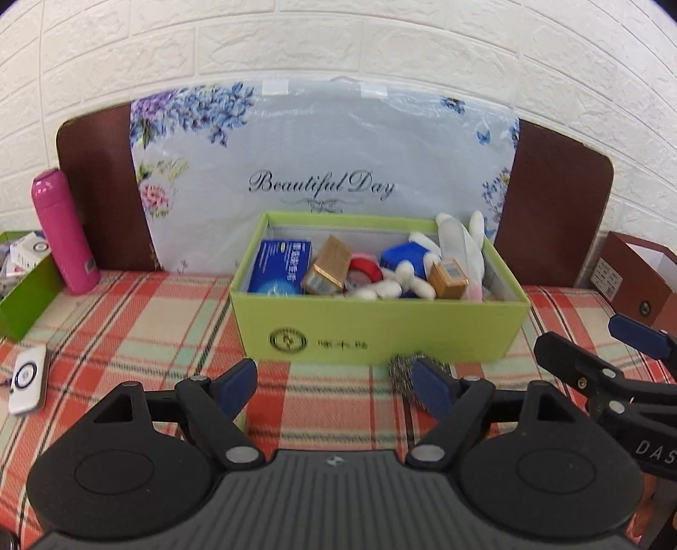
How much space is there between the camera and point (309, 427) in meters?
0.25

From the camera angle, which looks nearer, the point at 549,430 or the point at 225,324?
the point at 549,430

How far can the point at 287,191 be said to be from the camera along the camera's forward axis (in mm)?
361

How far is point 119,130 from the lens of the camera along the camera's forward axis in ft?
0.98

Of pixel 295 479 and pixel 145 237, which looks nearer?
pixel 295 479

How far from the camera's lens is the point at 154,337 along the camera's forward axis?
12.47 inches

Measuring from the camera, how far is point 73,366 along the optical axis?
26.4 cm

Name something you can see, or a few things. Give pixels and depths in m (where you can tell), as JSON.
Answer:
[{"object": "small orange box", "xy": [449, 279], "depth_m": 0.261}, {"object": "steel wool ball", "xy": [402, 370], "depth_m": 0.270}, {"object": "pink bottle", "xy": [64, 233]}, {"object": "floral bag", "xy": [322, 169], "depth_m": 0.345}, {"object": "blue medicine box", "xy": [282, 267], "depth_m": 0.318}, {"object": "tan box", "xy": [330, 267], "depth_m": 0.284}]

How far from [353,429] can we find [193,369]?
16.9 centimetres

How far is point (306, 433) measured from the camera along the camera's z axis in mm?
249

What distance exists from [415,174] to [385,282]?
0.536 ft

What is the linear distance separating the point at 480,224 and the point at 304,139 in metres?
0.24

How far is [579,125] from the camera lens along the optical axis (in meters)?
0.31

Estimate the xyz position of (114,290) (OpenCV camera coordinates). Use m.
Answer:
(-0.322, 0.006, 0.379)

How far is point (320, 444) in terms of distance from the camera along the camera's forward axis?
0.790ft

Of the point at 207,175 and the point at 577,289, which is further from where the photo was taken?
the point at 577,289

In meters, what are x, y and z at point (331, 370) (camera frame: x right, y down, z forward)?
(-0.002, 0.083, 0.303)

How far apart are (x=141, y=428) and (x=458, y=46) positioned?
42.7 centimetres
